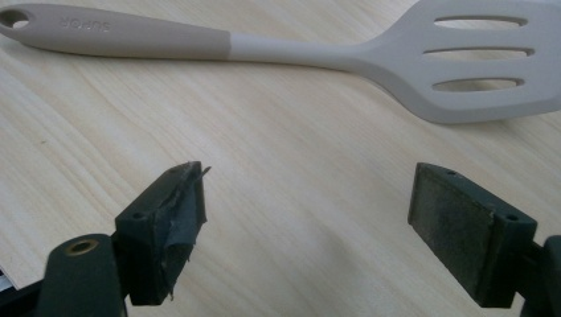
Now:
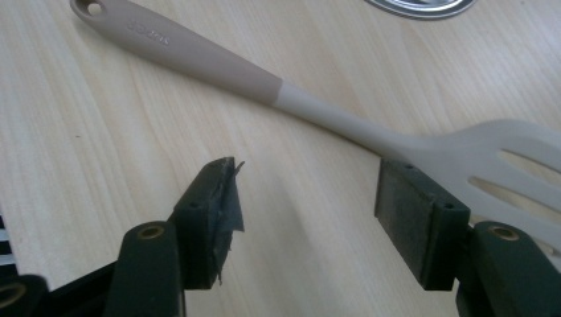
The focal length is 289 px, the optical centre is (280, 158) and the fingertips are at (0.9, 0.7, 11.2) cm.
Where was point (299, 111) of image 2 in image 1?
[255, 55]
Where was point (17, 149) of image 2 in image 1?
out of view
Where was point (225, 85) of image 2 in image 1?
[178, 53]
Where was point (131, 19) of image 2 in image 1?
[63, 17]
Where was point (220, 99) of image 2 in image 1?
[178, 70]
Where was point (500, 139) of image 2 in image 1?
[428, 14]
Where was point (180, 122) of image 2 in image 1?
[146, 99]
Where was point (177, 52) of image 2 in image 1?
[120, 35]
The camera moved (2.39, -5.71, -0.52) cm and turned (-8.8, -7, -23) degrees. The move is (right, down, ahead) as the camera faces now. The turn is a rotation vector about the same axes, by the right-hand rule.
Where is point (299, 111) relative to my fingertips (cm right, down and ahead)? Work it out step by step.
Same point in image 1: (255, 55)
Lens distortion: small
With the camera's turn undone = (255, 55) rotated by (8.8, 7, 23) degrees = (344, 7)
Shift in y = 7 - 111 = -104 px
Pixels from centre = 7 - 158 = -151 px
Depth = (focal length × move down - pixels from centre × move ahead) / shift = (289 × (-5.71) - (-151) × (-0.52)) / (-104) = (-1650.19 - 78.52) / (-104) = -1728.71 / (-104) = 16.6 cm
Right of the camera = (x - centre x) × depth / focal length = (299 - 280) × 16.6 / 289 = 1.1 cm
Down from the camera = (y - centre y) × depth / focal length = (111 - 158) × 16.6 / 289 = -2.7 cm
Offset = (right, down, depth) - fingertips = (1.1, -2.7, 16.6) - (0.9, 0.7, 11.2) = (0.2, -3.4, 5.4) cm
Between the fingers? no
